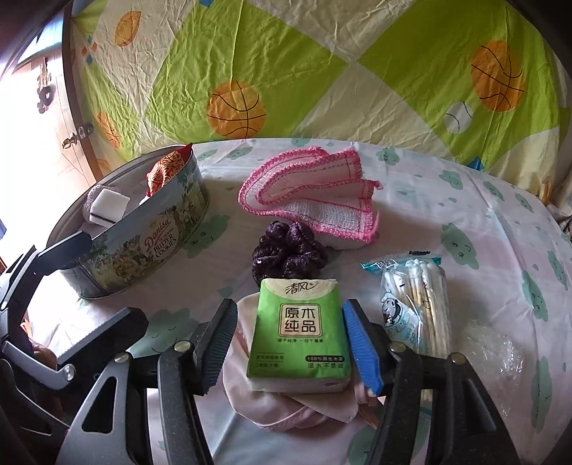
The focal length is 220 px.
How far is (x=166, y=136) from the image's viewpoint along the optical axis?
48.9cm

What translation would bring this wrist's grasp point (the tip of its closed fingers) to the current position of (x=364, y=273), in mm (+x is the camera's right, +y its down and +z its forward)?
(59, -15, 38)

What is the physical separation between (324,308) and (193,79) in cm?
51.6

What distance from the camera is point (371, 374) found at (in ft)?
0.221

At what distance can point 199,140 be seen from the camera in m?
0.482

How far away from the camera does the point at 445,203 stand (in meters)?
0.226

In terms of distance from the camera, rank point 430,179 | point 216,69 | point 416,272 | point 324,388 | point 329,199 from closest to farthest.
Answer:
point 324,388 < point 416,272 < point 329,199 < point 430,179 < point 216,69

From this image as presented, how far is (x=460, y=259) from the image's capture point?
0.162m

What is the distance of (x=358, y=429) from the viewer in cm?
8.6

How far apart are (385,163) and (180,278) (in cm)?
33.4

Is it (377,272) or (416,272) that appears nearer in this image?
(416,272)

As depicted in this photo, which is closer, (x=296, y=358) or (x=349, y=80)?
(x=296, y=358)

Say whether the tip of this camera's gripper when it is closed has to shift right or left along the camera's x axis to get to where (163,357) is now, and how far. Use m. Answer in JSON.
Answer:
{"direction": "left", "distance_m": 0.046}

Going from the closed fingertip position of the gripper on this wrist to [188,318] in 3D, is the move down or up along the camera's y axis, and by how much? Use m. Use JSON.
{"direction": "down", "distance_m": 0.019}

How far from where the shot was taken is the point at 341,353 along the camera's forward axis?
0.094 meters

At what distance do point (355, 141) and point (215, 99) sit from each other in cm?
30.9

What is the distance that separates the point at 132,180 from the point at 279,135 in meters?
0.317

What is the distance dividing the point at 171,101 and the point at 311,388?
603mm

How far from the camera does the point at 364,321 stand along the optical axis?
9.2 cm

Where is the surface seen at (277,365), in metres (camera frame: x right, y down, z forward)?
(-0.005, 0.054, 0.090)

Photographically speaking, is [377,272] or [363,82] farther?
[363,82]

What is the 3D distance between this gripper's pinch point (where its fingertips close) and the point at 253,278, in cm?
4.4

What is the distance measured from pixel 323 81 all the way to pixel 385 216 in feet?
0.933

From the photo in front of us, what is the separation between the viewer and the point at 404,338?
101mm

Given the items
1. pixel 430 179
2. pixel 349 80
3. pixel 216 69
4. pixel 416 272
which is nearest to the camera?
pixel 416 272

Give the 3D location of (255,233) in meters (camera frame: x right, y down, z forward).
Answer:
(-0.033, -0.013, 0.217)

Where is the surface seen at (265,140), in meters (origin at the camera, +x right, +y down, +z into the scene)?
(-0.050, -0.226, 0.431)
